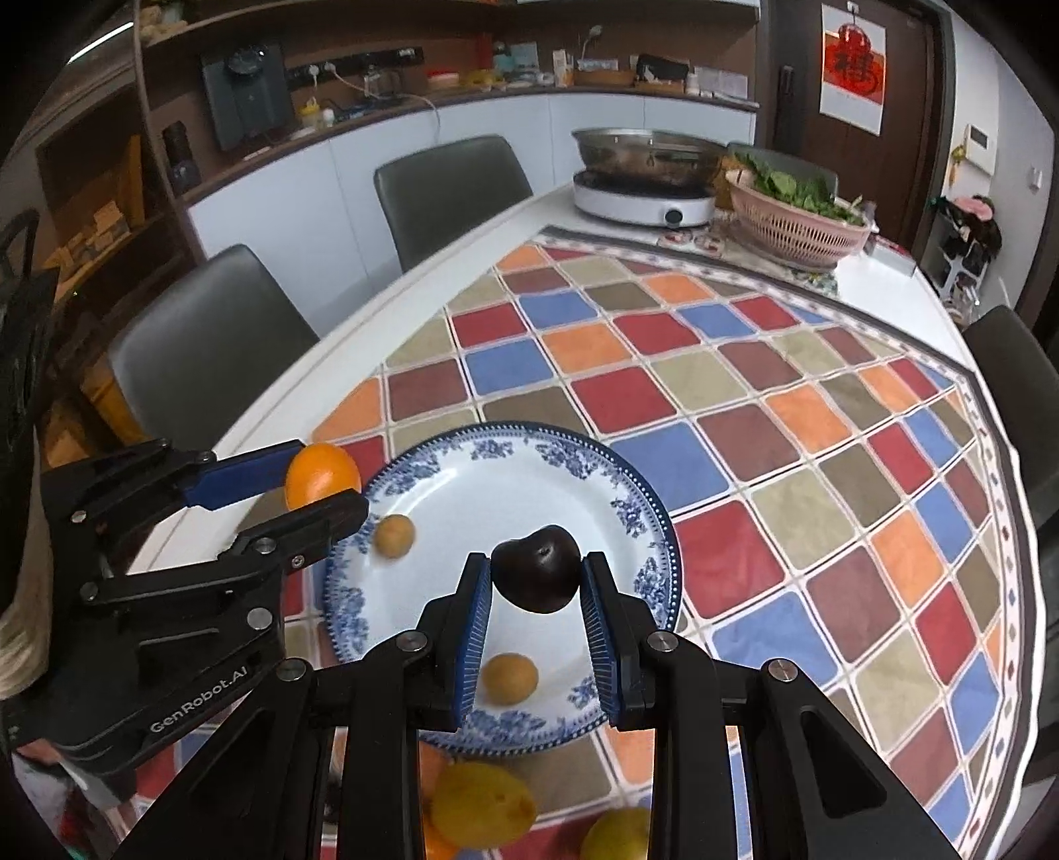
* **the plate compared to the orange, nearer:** The orange
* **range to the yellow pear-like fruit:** 4.9 in
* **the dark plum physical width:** 1.1 in
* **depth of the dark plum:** 4.5 in
